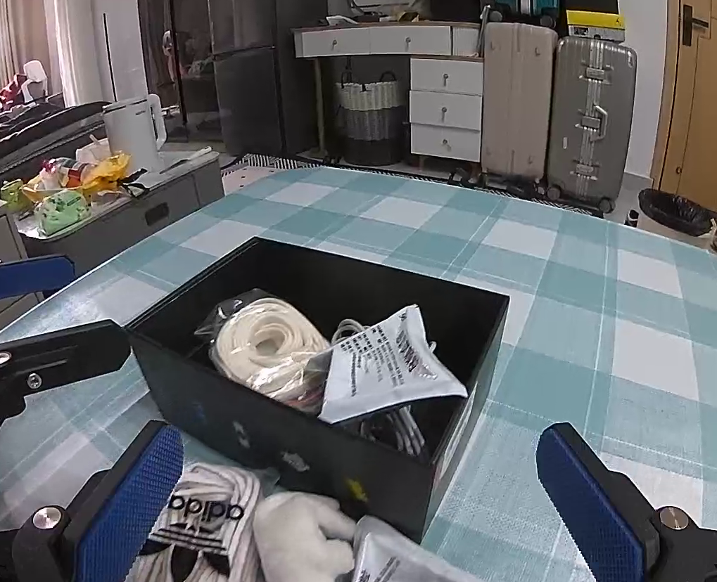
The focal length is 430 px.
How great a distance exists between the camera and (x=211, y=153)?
45.96 inches

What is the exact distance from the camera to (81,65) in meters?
2.603

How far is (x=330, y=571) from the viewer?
139 mm

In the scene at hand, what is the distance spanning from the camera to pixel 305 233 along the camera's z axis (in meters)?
0.467

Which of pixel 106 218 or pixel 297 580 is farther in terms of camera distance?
pixel 106 218

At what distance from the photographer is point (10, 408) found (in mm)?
95

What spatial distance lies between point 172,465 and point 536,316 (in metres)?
0.300

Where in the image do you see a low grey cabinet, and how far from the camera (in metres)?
(108, 214), 0.863 metres

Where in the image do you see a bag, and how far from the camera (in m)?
(269, 344), 0.249 m

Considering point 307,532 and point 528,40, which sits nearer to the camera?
point 307,532

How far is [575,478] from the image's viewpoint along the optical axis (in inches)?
3.18

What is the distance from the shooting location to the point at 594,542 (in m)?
0.068

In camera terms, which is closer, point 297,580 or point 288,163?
point 297,580

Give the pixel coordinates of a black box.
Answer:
(312,445)

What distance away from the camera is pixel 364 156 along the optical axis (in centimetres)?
211.0

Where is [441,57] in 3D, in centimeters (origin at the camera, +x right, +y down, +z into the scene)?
(36.2, -103.4, 168.4)

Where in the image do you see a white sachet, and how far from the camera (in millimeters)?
(385,372), 196 millimeters

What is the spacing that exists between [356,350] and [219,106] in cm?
255.9

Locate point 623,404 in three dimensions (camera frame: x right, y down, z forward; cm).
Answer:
(17.6, 7.4, 24.2)

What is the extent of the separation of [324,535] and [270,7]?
2381mm

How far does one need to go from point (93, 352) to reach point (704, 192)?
250.3 cm
